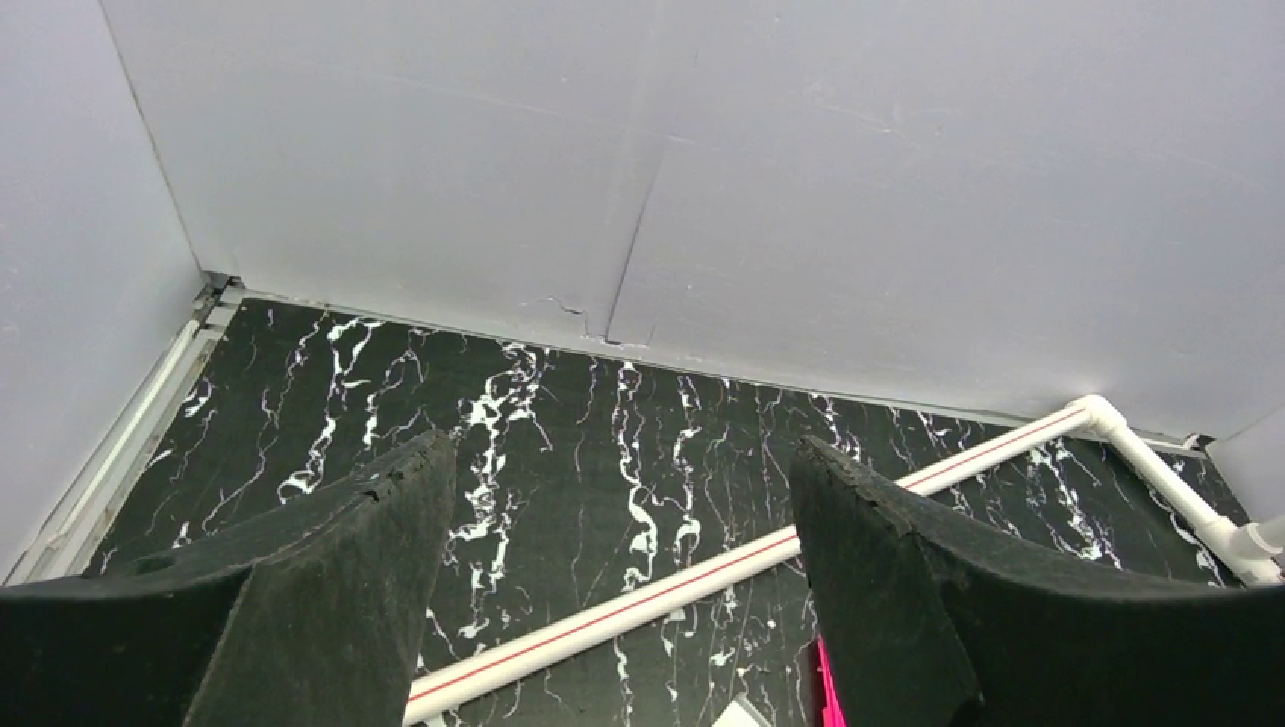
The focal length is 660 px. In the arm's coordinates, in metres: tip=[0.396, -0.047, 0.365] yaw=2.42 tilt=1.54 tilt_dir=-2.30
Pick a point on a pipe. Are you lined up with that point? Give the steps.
Pipe: pixel (555, 642)
Where the gripper would land if lowered straight down: below the image
Gap right in the image ≈ 0.030 m
Gap up in the image ≈ 0.053 m
Image right, in the arm's axes = (cos(yaw), sin(yaw)) = (cos(2.42), sin(2.42)) = (-0.751, 0.661)
Image up, in the arm's axes = (-sin(yaw), cos(yaw)) = (-0.661, -0.751)
Move = gap right × image right + gap up × image up = 0.030 × (-0.751, 0.661) + 0.053 × (-0.661, -0.751) = (-0.058, -0.020) m
New position = tip + move = (0.396, -0.047) + (-0.058, -0.020) = (0.338, -0.067) m
Distance to move = √((-0.058)² + (-0.020)²) = 0.061 m
Lined up (within 0.02 m)? 0.061 ≥ 0.02, so no
